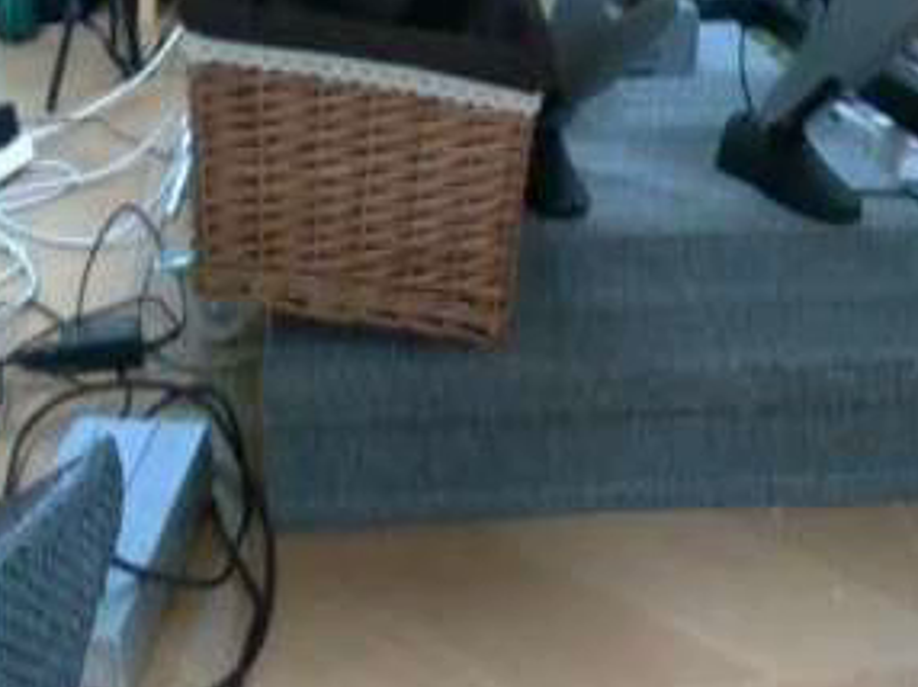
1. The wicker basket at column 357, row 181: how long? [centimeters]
28.5
